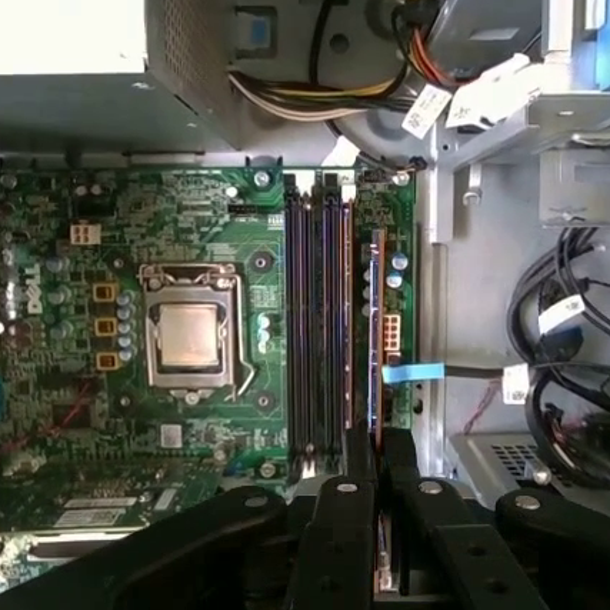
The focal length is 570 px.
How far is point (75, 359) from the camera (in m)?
0.304
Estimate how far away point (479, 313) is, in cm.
31.8
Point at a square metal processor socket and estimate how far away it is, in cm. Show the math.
Pixel: (187, 326)
Opposite edges: (188, 305), (188, 367)
Size in the image = 367 − 305 = 62 px
Real size ≈ 3.4 cm
Distance = focal length × real size / size in the image = 570 × 3.4 / 62 = 31.3 cm
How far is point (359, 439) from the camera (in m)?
0.156
